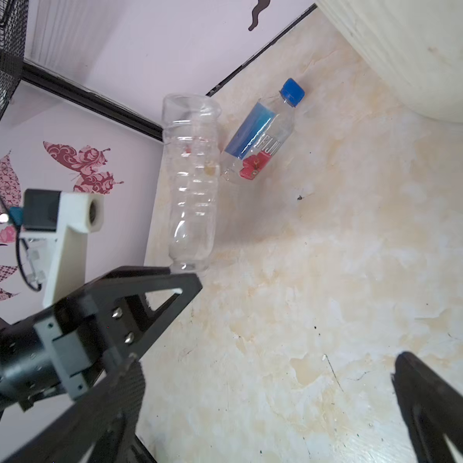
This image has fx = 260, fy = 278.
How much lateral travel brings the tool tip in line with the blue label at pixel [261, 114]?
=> 15mm to the left to line up with the blue label at pixel [261, 114].
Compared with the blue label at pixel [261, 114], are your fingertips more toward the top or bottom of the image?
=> The fingertips are closer to the bottom edge than the blue label at pixel [261, 114].
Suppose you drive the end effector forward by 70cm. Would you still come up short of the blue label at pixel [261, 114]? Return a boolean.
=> False
